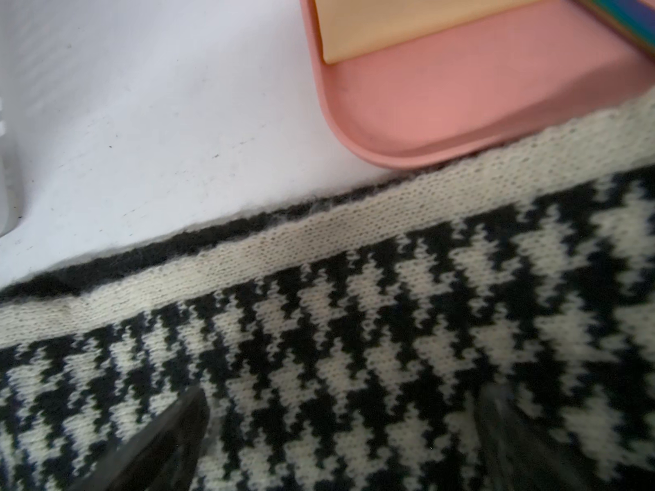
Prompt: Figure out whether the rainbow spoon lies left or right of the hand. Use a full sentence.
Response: Relative to the end effector, the rainbow spoon falls on the right.

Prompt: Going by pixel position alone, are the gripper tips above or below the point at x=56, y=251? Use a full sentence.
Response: In the 2D image, the gripper tips are below the point at x=56, y=251.

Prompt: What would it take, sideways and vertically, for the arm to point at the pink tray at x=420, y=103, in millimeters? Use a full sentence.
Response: Relative to where the gripper currently aims, the pink tray lies 32mm to the right and 85mm up.

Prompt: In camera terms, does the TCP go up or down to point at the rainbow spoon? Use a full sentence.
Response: To line up on the rainbow spoon, the camera view shows the gripper should go up.

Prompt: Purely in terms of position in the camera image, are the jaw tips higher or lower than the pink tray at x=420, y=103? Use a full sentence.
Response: In the camera image, the jaw tips appear lower than the pink tray at x=420, y=103.

